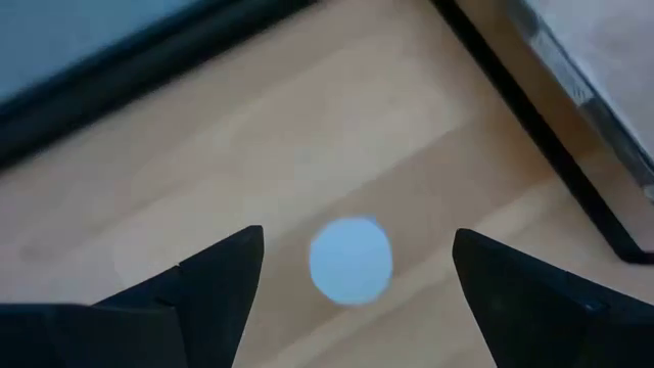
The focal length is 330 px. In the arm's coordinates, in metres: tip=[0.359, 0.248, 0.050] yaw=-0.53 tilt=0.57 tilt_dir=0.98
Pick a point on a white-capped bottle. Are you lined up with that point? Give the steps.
White-capped bottle: pixel (351, 260)
Where the gripper would land: (360, 244)
Error right in the image ≈ -0.004 m
Error up in the image ≈ -0.006 m
Image right, in the arm's axes = (cos(yaw), sin(yaw)) = (cos(-0.53), sin(-0.53)) = (0.863, -0.506)
Image up, in the arm's axes = (-sin(yaw), cos(yaw)) = (0.506, 0.863)
Move = error right · image right + error up · image up = -0.004 · (0.863, -0.506) + (-0.006) · (0.506, 0.863) = (-0.006, -0.003) m
New position = tip + move = (0.359, 0.248) + (-0.006, -0.003) = (0.353, 0.245) m
Distance to move = √((-0.006)² + (-0.003)²) = 0.007 m
Lined up (within 0.02 m)? 0.007 < 0.02, so yes
